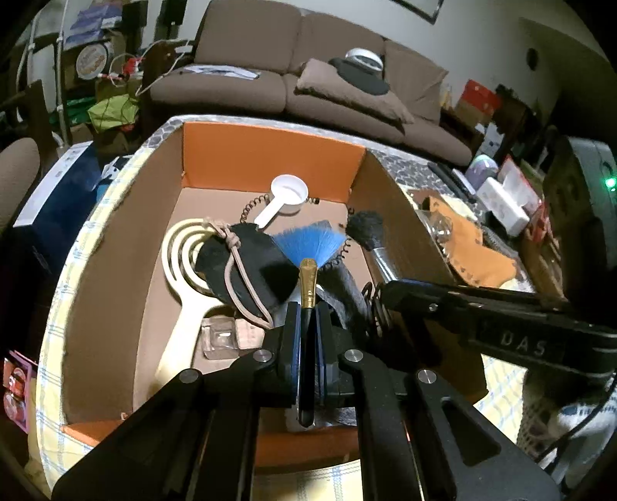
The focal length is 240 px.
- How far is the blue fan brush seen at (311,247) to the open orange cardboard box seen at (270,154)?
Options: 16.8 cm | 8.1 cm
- 16.8 cm
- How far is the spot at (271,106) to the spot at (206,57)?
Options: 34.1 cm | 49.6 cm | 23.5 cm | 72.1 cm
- 72.1 cm
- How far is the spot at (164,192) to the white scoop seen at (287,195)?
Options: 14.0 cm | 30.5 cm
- 14.0 cm
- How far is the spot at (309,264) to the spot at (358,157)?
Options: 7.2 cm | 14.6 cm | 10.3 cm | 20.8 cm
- 20.8 cm
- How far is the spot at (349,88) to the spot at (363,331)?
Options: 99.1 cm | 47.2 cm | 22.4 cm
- 99.1 cm
